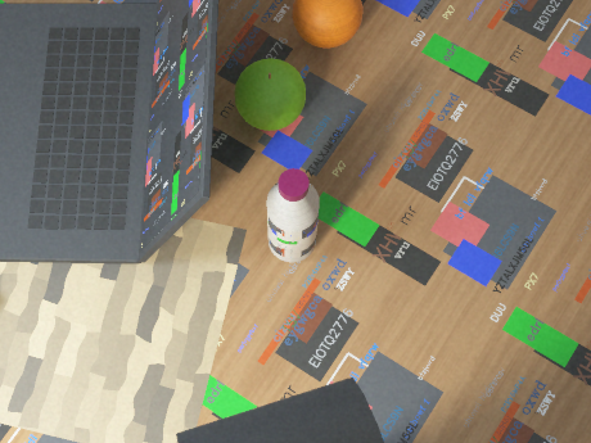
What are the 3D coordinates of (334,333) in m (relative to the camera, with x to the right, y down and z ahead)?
(0.042, 0.122, 1.087)

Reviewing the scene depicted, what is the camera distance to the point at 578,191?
1.151 m

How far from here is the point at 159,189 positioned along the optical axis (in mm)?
1066

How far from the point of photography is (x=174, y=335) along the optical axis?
1.083 metres

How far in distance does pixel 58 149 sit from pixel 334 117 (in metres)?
0.326

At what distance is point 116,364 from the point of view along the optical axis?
42.15 inches

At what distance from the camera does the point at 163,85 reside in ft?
3.685

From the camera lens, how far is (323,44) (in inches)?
46.42

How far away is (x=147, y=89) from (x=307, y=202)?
0.972 ft

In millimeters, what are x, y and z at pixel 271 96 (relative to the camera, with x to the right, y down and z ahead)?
(-27, -138, 1112)

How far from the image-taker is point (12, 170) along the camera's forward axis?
1.140 m

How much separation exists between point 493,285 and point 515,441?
0.170 metres

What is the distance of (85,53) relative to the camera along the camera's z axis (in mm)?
1198
